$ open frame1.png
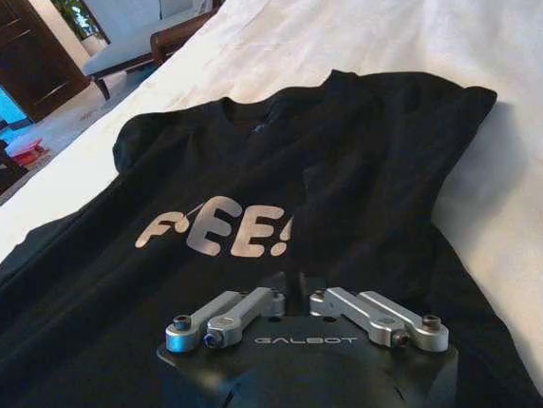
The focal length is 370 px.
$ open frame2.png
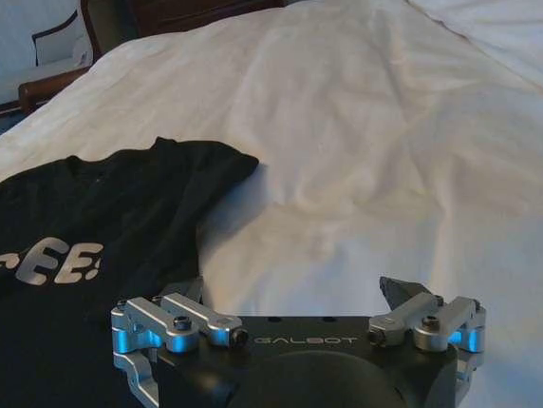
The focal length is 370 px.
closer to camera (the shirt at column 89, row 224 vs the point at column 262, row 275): the point at column 262, row 275
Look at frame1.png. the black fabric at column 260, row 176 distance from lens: 35.5 centimeters
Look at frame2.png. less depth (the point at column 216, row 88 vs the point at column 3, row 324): the point at column 3, row 324
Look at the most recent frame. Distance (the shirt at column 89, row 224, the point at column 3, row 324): 13.4 centimeters
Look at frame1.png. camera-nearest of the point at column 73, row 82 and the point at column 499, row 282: the point at column 499, row 282
